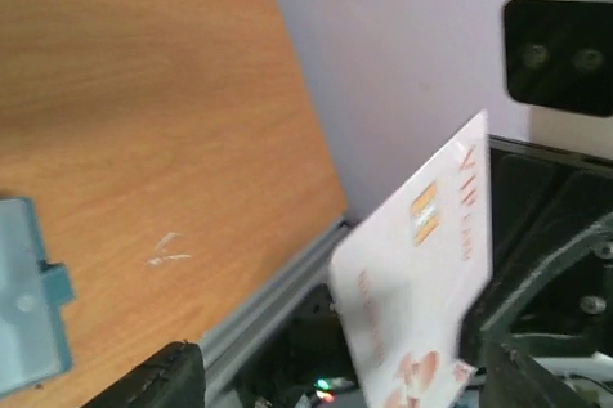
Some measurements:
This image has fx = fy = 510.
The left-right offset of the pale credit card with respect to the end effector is 1.5cm right.
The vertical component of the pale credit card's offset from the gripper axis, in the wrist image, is 0.8cm up.
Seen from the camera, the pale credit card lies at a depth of 11.1cm.
